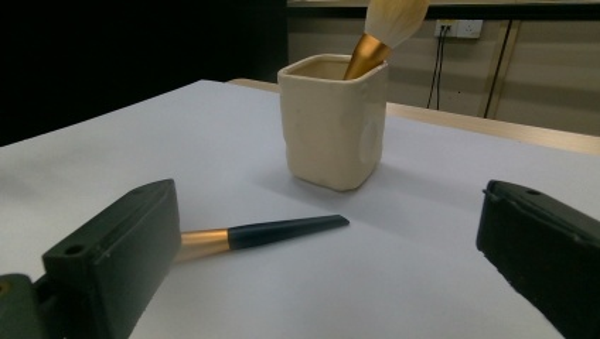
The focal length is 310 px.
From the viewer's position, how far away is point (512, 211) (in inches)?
2.98

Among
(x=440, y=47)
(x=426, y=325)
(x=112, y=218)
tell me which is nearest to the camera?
(x=112, y=218)

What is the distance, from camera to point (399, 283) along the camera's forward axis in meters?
0.206

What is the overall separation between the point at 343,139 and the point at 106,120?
1.455 feet

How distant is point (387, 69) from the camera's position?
273mm

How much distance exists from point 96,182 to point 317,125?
262mm

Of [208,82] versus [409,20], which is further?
[208,82]

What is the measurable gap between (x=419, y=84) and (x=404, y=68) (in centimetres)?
10.4

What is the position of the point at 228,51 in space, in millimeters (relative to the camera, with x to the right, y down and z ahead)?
(-272, -450, 1175)

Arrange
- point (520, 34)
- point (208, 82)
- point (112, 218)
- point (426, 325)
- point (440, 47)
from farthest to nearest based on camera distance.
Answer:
1. point (440, 47)
2. point (520, 34)
3. point (208, 82)
4. point (426, 325)
5. point (112, 218)

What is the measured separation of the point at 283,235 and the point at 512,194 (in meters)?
0.186

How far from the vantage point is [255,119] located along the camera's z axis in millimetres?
464

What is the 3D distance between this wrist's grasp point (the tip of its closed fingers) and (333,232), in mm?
148

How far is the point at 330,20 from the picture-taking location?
1547 mm

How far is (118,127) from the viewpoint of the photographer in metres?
0.479

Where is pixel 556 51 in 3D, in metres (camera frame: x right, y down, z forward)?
(0.944, -0.432, 1.121)

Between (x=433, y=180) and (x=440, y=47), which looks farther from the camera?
(x=440, y=47)

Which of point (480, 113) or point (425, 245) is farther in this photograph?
point (480, 113)

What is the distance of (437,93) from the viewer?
4.629 ft

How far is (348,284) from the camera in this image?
0.684ft

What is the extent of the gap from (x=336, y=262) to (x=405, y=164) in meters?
0.153

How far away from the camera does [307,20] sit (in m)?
1.617

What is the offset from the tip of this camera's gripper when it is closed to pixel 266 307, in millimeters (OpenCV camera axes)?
(-30, 83, 86)

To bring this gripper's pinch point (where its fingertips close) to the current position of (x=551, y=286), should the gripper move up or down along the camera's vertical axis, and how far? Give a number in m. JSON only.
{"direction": "down", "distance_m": 0.019}

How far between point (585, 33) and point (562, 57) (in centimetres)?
8.8

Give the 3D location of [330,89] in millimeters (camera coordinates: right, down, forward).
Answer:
(24, -61, 238)

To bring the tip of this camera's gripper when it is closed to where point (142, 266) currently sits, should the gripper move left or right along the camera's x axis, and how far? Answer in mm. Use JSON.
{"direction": "left", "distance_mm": 44}
